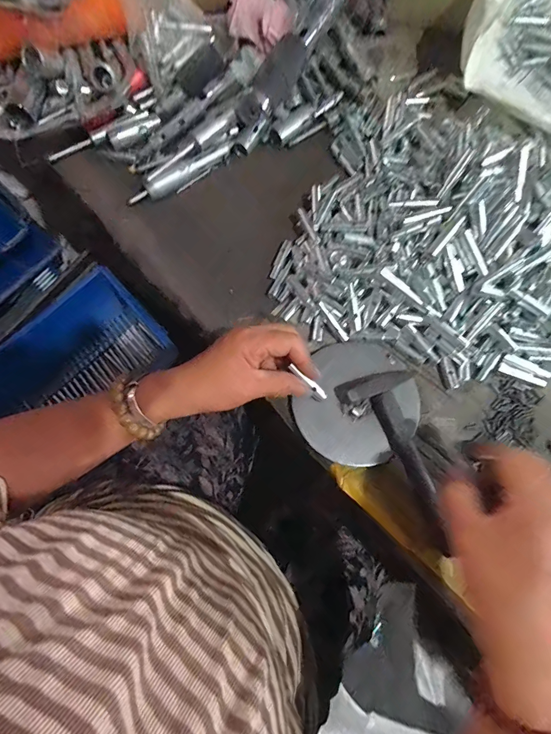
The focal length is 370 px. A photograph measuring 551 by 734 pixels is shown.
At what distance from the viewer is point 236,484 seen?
0.572 metres

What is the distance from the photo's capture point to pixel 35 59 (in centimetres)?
40.8

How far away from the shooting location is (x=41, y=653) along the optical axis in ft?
0.642

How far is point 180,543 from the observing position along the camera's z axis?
0.332 meters

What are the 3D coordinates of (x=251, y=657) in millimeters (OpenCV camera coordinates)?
(-18, 211, 267)

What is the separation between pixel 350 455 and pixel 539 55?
1.972 feet

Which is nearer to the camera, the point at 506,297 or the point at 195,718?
the point at 195,718

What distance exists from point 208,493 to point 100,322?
0.413 metres

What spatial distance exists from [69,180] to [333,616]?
64.2 centimetres

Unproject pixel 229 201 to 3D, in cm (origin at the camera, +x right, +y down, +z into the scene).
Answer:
(-5.8, -21.0, 46.6)

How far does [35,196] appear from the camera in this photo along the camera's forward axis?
1.177 metres

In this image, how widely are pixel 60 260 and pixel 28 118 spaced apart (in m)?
0.634

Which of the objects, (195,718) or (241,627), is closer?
(195,718)

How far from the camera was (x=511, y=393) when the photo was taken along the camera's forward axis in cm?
39.1

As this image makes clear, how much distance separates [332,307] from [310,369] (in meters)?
0.086

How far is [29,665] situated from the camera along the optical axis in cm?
18.7

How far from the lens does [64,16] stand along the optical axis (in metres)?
0.395

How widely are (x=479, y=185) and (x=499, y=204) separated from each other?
0.028 m

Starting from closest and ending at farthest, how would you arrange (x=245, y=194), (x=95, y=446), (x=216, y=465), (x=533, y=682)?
(x=533, y=682) < (x=95, y=446) < (x=245, y=194) < (x=216, y=465)

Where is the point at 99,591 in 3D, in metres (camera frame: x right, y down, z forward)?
(-0.118, 0.151, 0.247)

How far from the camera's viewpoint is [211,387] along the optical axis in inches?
13.23

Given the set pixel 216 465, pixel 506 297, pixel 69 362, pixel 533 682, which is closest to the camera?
pixel 533 682
